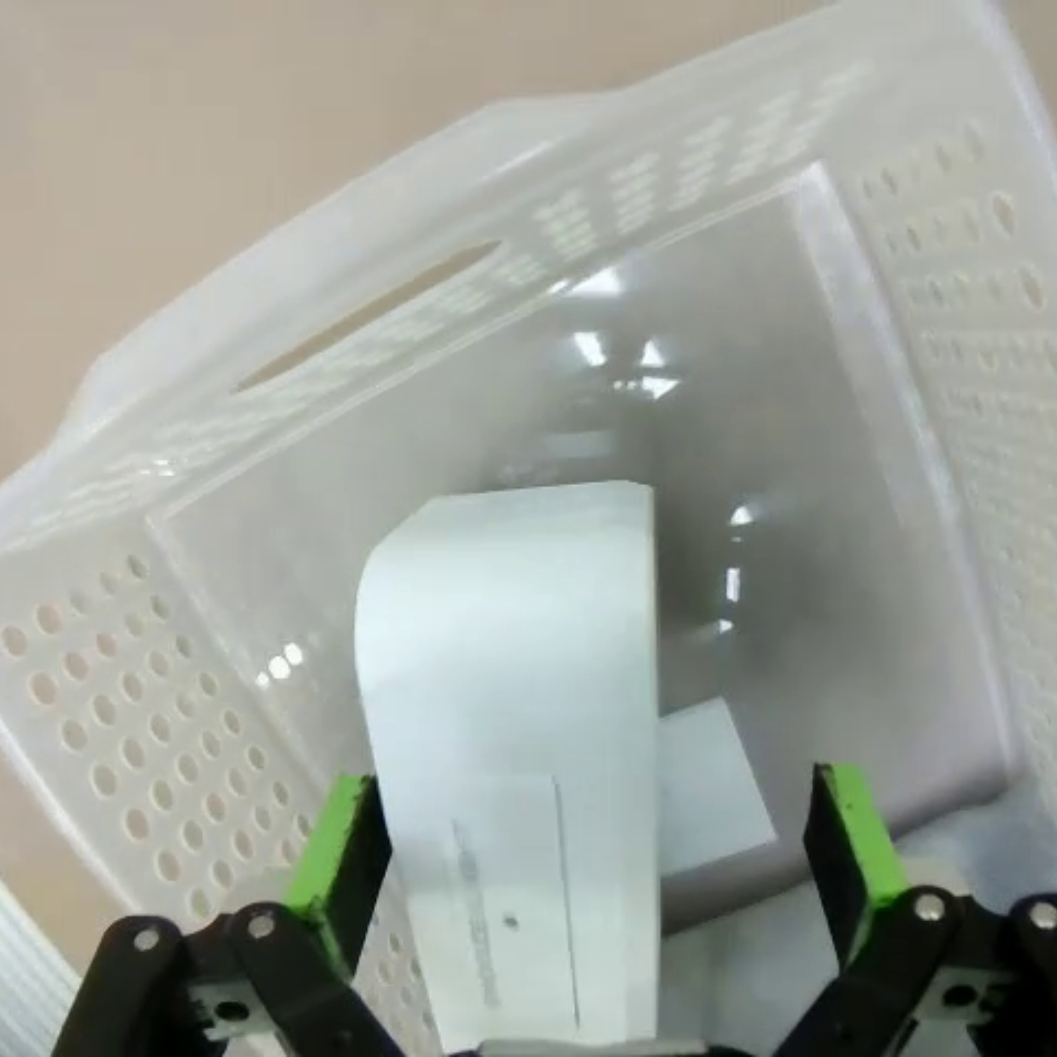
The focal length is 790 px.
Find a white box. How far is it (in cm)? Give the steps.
Pixel: (511, 661)
Edge pixels: (377, 771), (657, 766)
Size in the image = √((657 - 377)² + (771 - 766)²) = 280 px
Real size ≈ 4.6 cm
Distance = focal length · real size / size in the image = 790 · 4.6 / 280 = 13.0 cm
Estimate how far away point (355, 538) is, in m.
0.191
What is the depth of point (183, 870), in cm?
15.7
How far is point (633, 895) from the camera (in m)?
0.129
